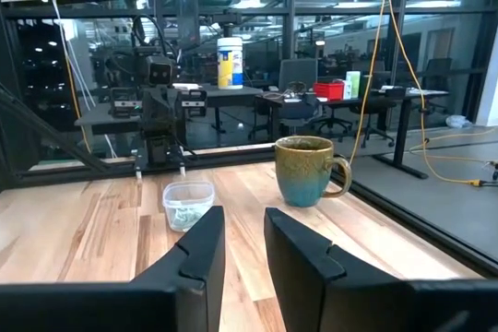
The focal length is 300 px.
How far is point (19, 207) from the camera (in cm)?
58.3
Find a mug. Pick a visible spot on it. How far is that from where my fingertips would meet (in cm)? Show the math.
Where the fingertips would meet: at (248, 218), depth ≈ 10.9 cm
Mug: at (305, 160), depth ≈ 49.3 cm
Ahead = object depth - fingertip depth = 49.3 - 10.9 = 38.4 cm
Right of the fingertips ≈ 13.1 cm
Down from the fingertips ≈ -3.1 cm
Distance = √(ahead² + right² + down²) = √(38.4² + 13.1² + (-3.1)²) = 40.7 cm
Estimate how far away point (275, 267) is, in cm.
9.2
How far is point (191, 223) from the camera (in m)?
0.467
